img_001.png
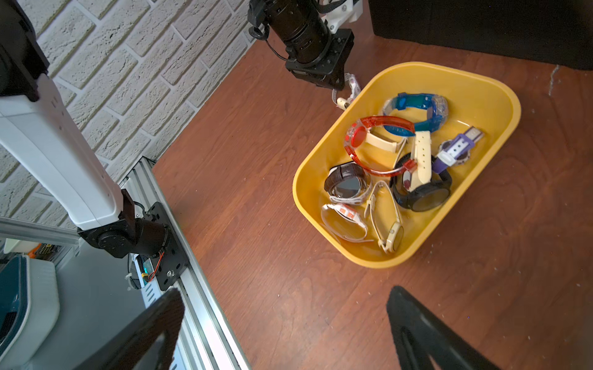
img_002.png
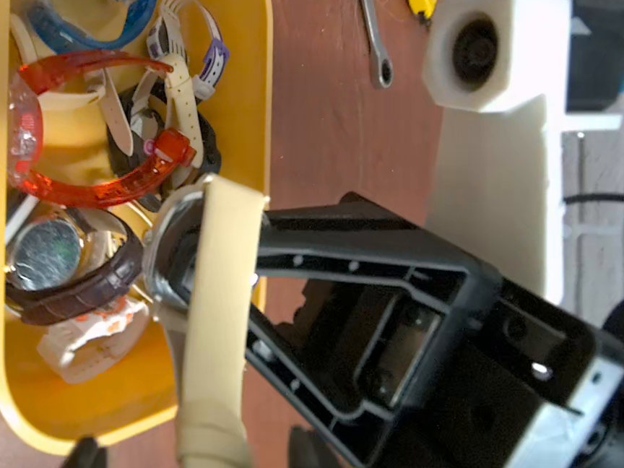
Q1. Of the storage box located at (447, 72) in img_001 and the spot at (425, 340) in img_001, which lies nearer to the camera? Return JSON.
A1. {"value": "spot at (425, 340) in img_001"}

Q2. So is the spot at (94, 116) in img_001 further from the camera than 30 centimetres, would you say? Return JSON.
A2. {"value": true}

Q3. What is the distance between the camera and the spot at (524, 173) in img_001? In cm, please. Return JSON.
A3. {"value_cm": 23.4}

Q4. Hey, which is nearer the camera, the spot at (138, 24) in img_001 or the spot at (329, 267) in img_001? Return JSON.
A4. {"value": "spot at (329, 267) in img_001"}

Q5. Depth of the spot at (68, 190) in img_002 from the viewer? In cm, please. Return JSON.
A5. {"value_cm": 21.2}

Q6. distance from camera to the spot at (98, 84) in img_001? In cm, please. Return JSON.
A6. {"value_cm": 48.9}

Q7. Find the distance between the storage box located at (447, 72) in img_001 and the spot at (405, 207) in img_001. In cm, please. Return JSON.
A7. {"value_cm": 16.2}

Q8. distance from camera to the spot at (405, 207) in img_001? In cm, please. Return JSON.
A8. {"value_cm": 25.8}

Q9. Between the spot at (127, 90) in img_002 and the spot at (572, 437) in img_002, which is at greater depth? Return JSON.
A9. {"value": "spot at (127, 90) in img_002"}

